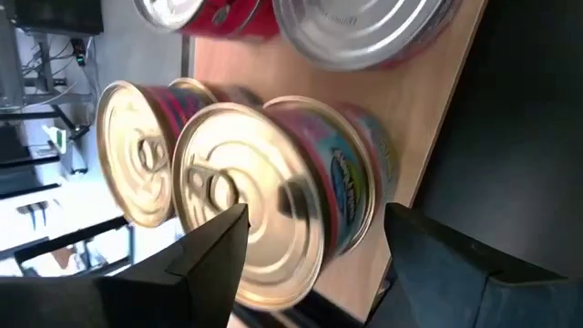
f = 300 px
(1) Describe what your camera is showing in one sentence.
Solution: Several short cans with metal lids, some gold and some silver, sit on a light wooden surface in front of a black gripper, with a cluttered room in the background at the left.
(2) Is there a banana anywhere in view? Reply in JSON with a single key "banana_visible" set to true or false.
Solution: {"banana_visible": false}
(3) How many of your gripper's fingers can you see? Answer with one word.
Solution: Two
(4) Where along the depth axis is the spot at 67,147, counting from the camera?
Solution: 284.6 cm.
